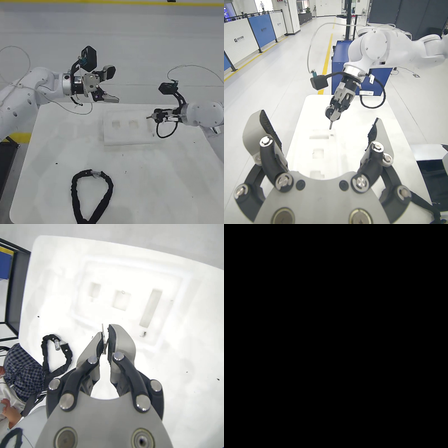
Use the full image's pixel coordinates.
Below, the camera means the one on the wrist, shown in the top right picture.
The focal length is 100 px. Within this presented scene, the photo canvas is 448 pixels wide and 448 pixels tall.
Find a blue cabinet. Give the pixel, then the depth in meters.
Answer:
(337,66), 0.721 meters

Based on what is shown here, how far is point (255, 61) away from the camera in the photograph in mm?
2794

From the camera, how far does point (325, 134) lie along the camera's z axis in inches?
20.25

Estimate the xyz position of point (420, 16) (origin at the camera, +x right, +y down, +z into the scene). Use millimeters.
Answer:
(2648, -2977, 3113)

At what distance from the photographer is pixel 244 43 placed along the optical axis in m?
2.69

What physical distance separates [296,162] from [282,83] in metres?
1.99

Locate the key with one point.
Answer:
(331, 124)

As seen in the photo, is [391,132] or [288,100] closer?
[391,132]

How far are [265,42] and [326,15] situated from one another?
14.656ft

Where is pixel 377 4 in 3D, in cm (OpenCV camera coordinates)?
(129.4, -324.9, 301.4)

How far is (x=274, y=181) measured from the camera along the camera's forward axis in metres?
0.06

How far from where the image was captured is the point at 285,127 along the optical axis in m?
1.28

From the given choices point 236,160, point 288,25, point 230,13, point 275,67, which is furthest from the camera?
point 288,25

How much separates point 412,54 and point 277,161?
0.43 metres

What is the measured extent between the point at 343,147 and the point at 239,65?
4.00 metres

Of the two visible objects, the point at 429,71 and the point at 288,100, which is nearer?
the point at 288,100

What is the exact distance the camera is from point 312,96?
0.78 meters

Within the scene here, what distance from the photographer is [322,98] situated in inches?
30.15

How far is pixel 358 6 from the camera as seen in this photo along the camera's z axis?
15.060 feet
